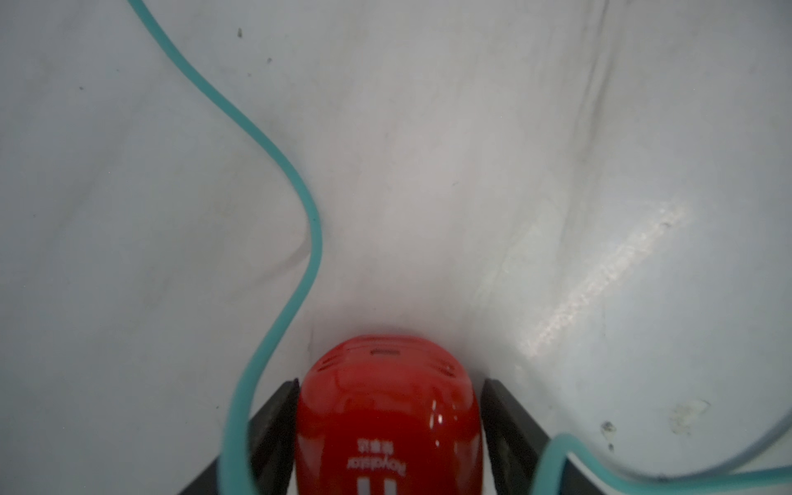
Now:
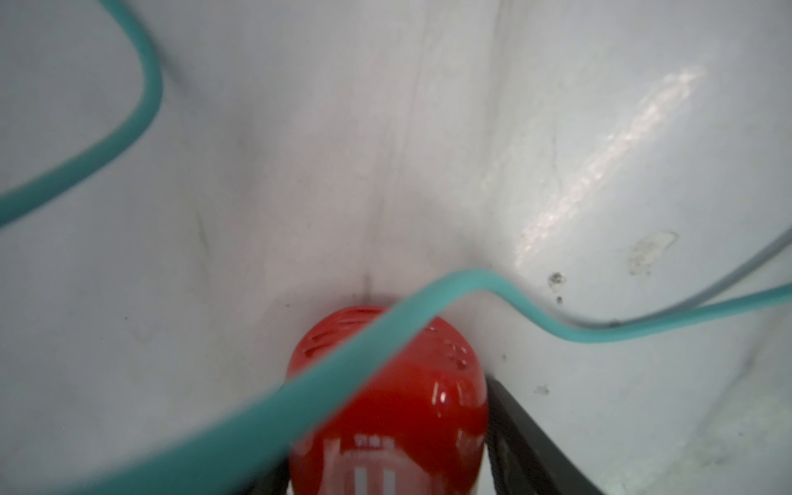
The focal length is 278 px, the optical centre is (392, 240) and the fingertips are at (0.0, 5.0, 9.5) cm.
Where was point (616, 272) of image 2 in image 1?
[660, 429]
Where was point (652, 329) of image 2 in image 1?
[699, 490]
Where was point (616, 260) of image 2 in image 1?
[658, 418]
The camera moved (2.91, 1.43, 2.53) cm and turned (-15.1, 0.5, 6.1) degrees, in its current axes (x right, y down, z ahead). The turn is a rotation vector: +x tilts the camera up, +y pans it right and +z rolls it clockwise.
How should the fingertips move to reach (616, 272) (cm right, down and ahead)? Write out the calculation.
Same point in image 1: (660, 429)
Lens distortion: small, but non-square pixels can throw off triangulation
Estimated depth ≈ 7.8 cm
Right of the camera = (x - centre x) * depth / focal length = (616 - 392) * 7.8 / 278 = 6.3 cm
Down from the camera = (y - centre y) * depth / focal length = (272 - 240) * 7.8 / 278 = 0.9 cm
Offset = (right, down, depth) - fingertips = (6.3, 0.9, 7.8) - (0.0, 5.0, 9.5) = (6.3, -4.1, -1.7) cm
Between the fingers? no
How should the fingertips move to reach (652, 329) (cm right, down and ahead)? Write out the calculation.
Same point in image 1: (699, 490)
Lens distortion: small, but non-square pixels can throw off triangulation
Estimated depth ≈ 8.1 cm
Right of the camera ≈ 7.6 cm
Down from the camera ≈ 2.4 cm
Offset = (right, down, depth) - fingertips = (7.6, 2.4, 8.1) - (0.0, 5.0, 9.5) = (7.6, -2.6, -1.4) cm
Between the fingers? no
